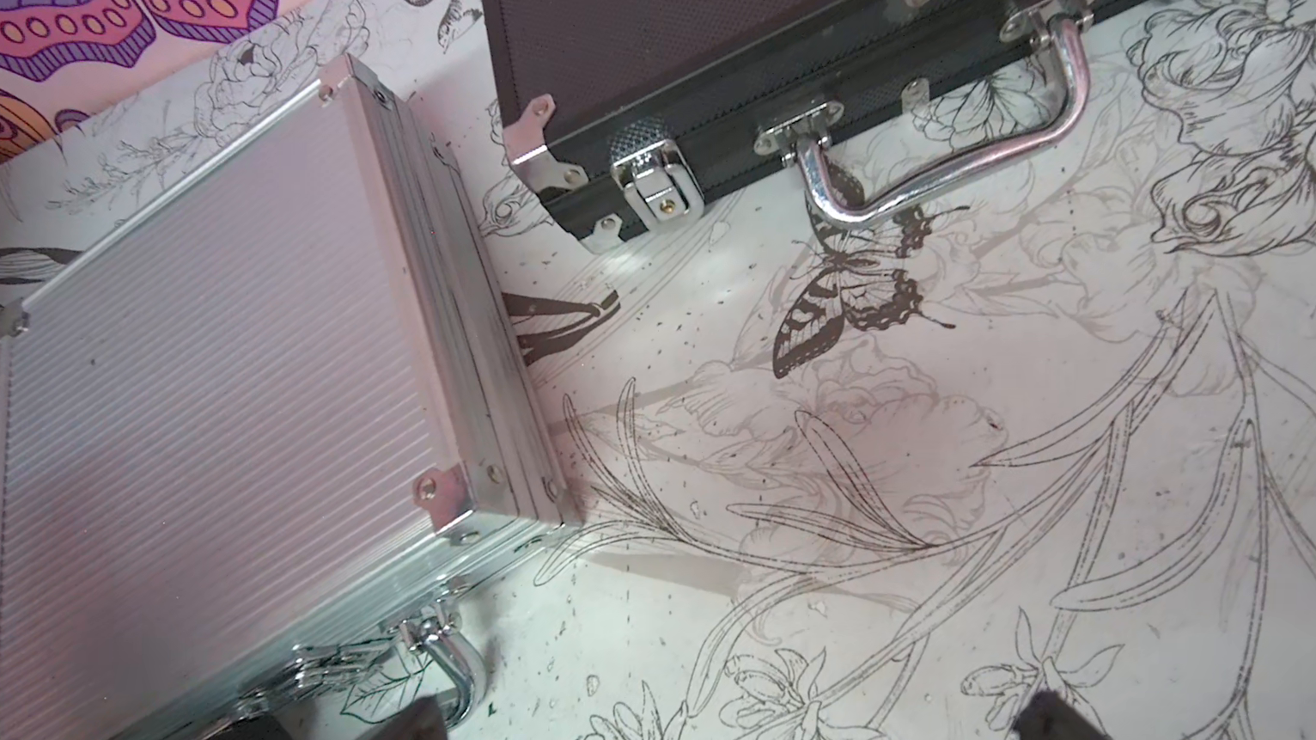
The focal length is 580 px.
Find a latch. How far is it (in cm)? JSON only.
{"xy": [652, 172], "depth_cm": 21.5}
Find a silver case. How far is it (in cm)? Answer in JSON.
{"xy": [268, 358], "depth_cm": 21.9}
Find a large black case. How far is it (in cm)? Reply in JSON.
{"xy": [709, 36], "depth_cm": 19.9}
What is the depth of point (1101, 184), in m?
0.209
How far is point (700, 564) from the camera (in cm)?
21.2
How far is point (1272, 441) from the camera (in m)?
0.175
